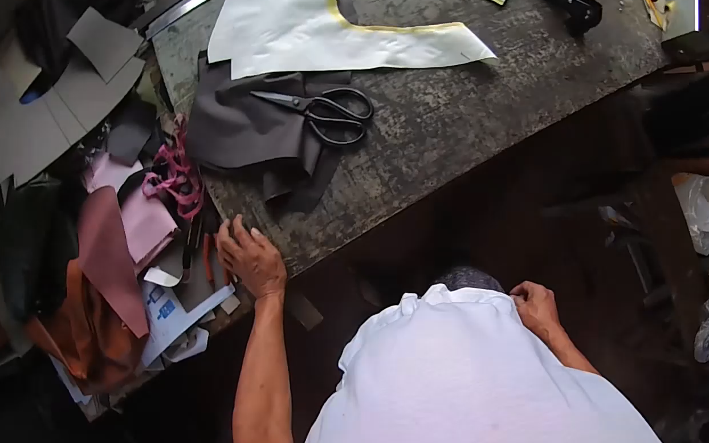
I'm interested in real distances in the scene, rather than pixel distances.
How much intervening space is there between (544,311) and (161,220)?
69.1cm

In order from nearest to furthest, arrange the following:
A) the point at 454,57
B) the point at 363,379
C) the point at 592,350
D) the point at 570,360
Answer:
the point at 363,379
the point at 570,360
the point at 454,57
the point at 592,350

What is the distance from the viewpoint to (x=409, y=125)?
590 millimetres

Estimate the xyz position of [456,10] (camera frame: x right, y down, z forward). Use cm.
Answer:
(17.9, -42.5, 58.5)

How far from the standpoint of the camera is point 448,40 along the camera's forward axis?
1.876ft

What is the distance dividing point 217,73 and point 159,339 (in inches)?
20.47

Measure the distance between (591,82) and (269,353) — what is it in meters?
0.790

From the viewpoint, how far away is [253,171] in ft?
1.908

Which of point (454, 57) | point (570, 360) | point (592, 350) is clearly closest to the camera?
point (570, 360)

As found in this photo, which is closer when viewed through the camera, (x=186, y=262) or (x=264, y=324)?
(x=264, y=324)

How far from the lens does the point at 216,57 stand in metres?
0.580

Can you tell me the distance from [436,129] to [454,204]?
0.683 meters

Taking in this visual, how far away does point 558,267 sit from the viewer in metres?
1.297

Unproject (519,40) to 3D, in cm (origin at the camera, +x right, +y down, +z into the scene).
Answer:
(31.1, -37.4, 58.3)

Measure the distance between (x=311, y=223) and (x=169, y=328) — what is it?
357 mm

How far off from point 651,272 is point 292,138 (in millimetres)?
1775

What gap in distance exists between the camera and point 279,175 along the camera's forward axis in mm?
582

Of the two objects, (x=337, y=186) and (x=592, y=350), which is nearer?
(x=337, y=186)

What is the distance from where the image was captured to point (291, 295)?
1.300 m

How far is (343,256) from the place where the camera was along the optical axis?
4.166 feet

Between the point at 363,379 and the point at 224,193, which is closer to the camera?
the point at 363,379

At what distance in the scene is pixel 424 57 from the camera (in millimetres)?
576

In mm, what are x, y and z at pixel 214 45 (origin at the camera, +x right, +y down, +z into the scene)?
(-287, -337, 582)
